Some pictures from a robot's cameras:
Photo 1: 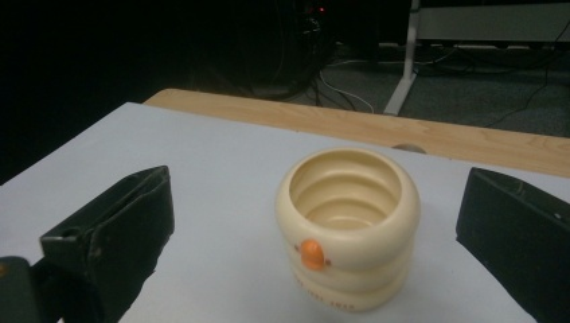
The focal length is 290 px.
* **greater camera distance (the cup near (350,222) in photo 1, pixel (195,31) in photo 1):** pixel (195,31) in photo 1
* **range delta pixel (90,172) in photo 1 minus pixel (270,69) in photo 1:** -120.1 cm
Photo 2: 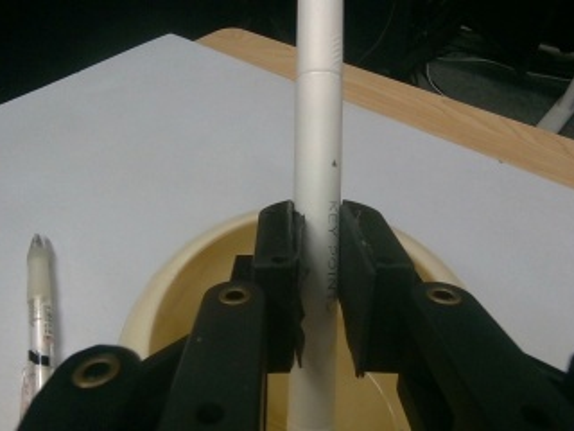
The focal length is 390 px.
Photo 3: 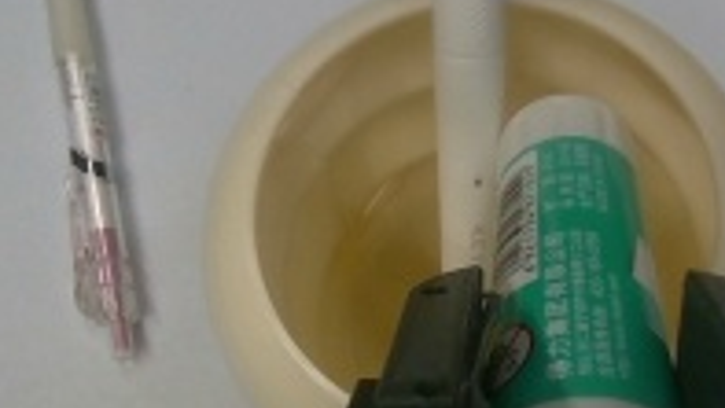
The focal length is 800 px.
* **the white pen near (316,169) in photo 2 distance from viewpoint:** 8.5 cm
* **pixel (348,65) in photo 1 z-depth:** 194.6 cm
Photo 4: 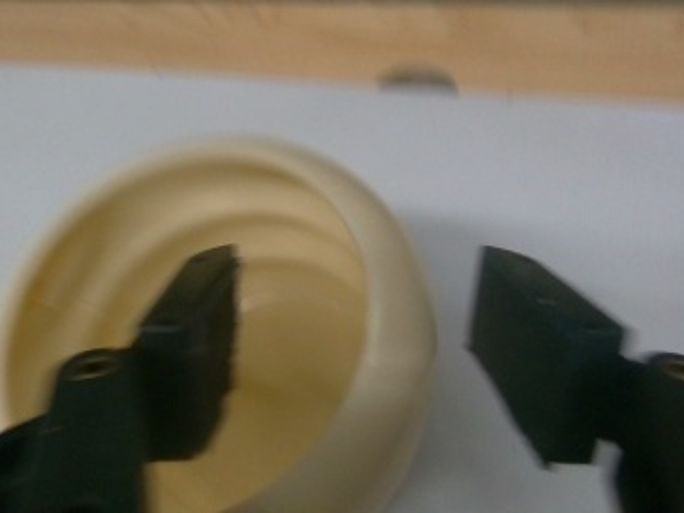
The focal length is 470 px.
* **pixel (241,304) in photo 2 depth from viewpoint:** 6.8 cm
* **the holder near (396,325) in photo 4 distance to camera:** 9.1 cm
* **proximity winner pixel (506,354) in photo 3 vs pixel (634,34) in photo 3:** pixel (506,354) in photo 3
